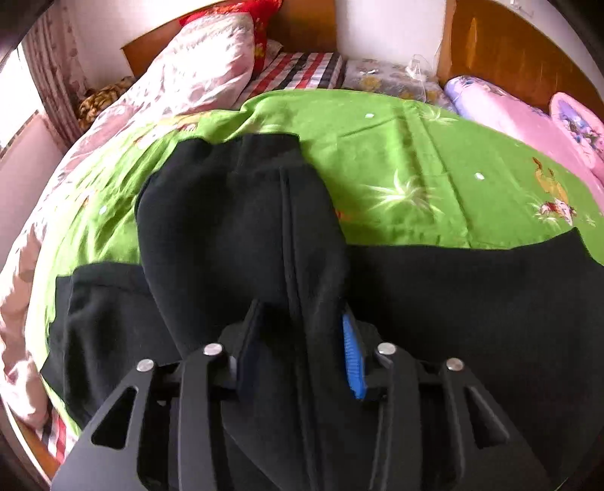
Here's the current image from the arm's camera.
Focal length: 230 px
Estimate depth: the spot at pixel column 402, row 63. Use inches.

36.3

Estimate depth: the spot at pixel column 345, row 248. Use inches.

4.9

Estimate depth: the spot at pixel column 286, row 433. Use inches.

3.2

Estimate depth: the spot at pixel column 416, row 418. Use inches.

1.7

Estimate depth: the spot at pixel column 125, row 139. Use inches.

10.2

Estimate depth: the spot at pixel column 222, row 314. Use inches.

4.4

